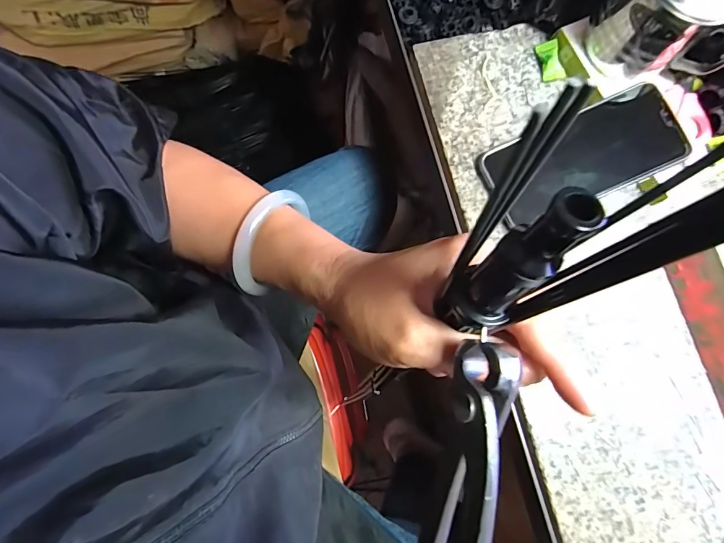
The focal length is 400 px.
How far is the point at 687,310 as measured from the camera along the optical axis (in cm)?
33.7

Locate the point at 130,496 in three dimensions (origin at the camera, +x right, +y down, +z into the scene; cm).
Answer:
(-10.2, 9.9, 17.7)

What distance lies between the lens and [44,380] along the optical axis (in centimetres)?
15.3

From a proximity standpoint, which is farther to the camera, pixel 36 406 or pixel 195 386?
pixel 195 386

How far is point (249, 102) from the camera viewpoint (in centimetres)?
116.6

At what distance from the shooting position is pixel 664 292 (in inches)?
13.50

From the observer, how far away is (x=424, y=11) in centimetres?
38.7

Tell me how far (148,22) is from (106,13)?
9.6cm

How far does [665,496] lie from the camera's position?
0.311 metres

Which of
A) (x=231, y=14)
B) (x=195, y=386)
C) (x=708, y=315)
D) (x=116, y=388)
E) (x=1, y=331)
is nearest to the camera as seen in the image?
(x=1, y=331)

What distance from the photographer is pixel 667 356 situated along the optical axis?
33.3cm

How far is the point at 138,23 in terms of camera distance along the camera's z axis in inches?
41.92

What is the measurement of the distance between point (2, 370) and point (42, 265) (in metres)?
0.059

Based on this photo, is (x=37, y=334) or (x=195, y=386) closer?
(x=37, y=334)

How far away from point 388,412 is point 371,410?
0.046 m

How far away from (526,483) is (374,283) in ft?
3.749

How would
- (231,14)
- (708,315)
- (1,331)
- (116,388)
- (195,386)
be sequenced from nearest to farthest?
(1,331) < (116,388) < (195,386) < (708,315) < (231,14)

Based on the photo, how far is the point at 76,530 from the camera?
15.5 centimetres

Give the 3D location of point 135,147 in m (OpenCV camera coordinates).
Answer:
(-0.143, -0.078, 0.255)

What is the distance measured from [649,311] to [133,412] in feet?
1.248

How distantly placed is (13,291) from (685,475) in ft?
1.485

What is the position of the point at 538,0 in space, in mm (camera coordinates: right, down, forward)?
(164, -252, 376)

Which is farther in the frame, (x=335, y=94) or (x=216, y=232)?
(x=335, y=94)
